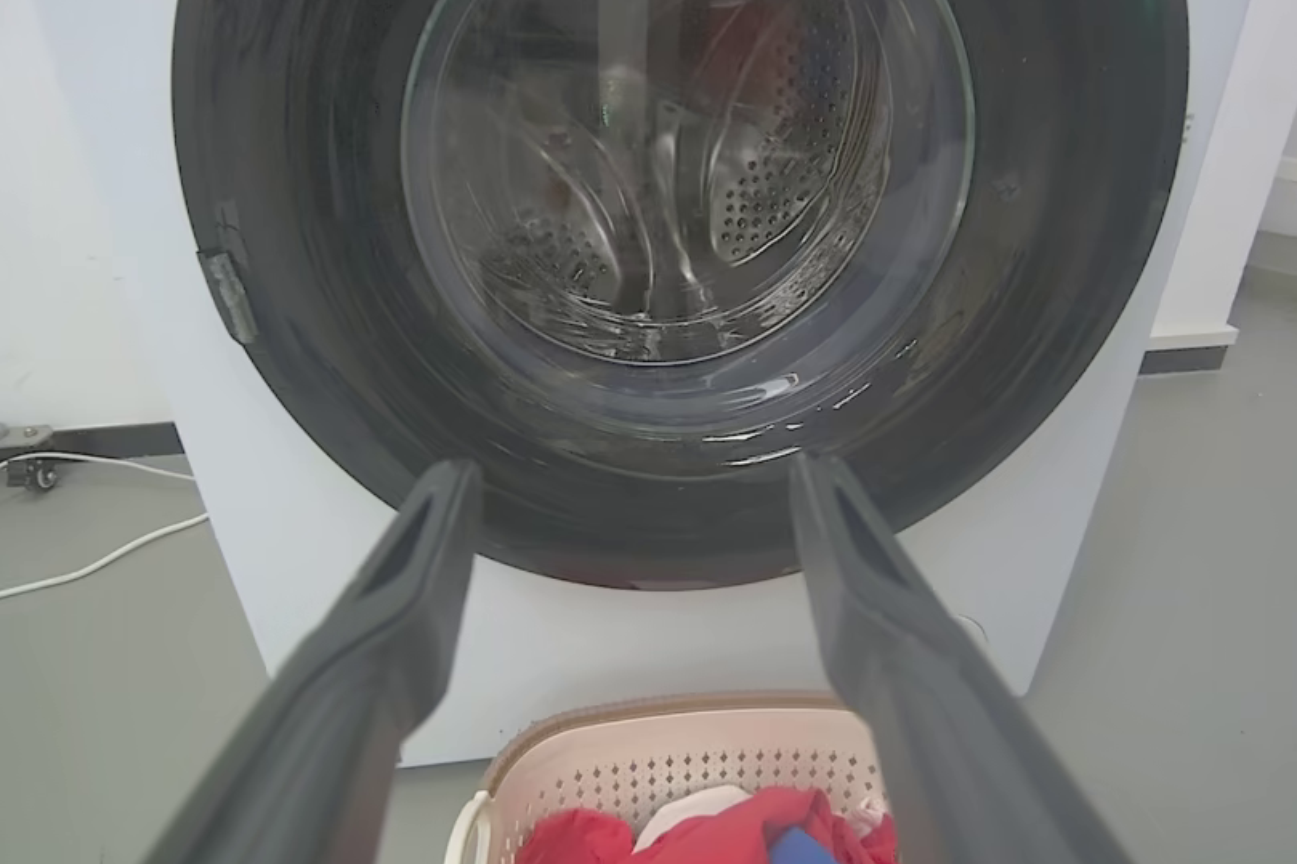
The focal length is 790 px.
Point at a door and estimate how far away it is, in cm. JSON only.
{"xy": [294, 274], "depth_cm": 38.8}
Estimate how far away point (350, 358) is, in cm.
41.4
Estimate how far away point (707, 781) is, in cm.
55.7
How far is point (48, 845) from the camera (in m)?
0.60
